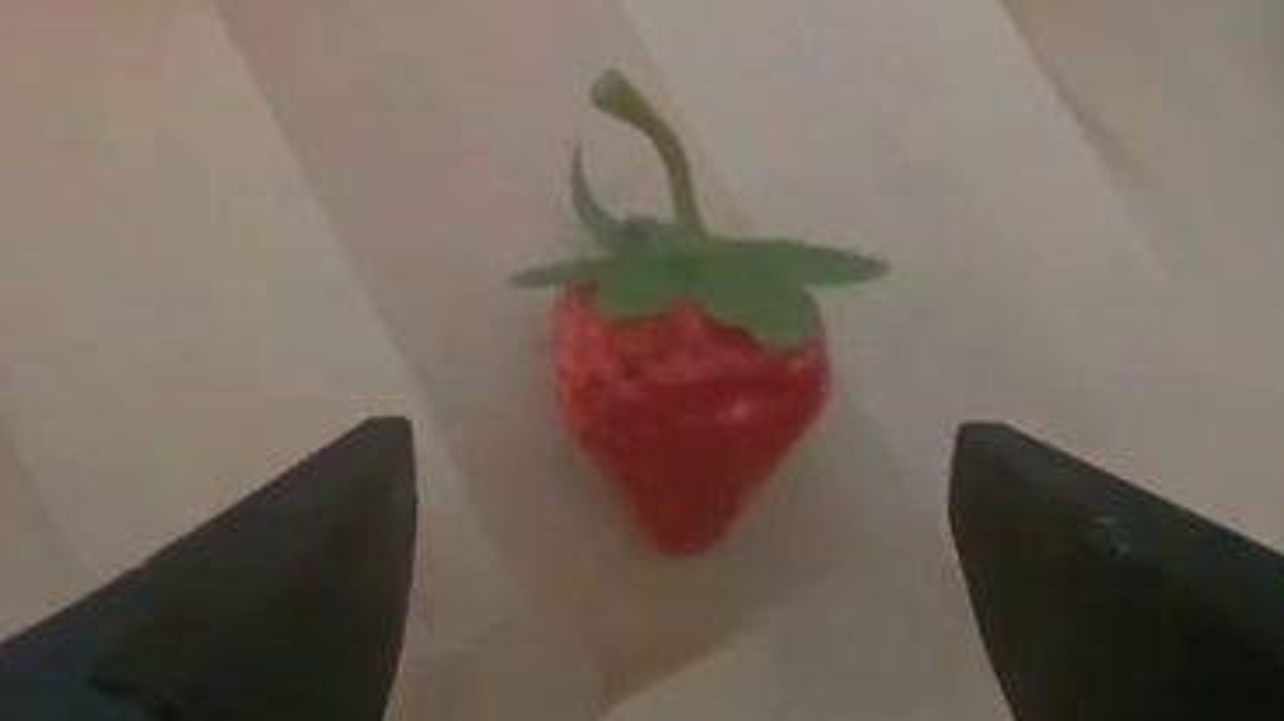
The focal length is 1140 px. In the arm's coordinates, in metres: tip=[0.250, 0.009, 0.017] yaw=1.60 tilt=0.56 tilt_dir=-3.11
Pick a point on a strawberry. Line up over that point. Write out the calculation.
Strawberry: at (690, 379)
Where the gripper would land: (695, 485)
Error right in the image: about -0.001 m
Error up in the image: about 0.011 m
Image right, in the arm's axes = (cos(yaw), sin(yaw)) = (cos(1.60), sin(1.60)) = (-0.029, 1.000)
Image up, in the arm's axes = (-sin(yaw), cos(yaw)) = (-1.000, -0.029)
Move = error right * image right + error up * image up = -0.001 * (-0.029, 1.000) + 0.011 * (-1.000, -0.029) = (-0.011, -0.001) m
Target = tip + move = (0.250, 0.009) + (-0.011, -0.001) = (0.239, 0.008) m
Length of the move = sqrt((-0.011)^2 + (-0.001)^2) = 0.011 m
Lined up before the move (within 0.02 m)? 0.011 < 0.02, so yes
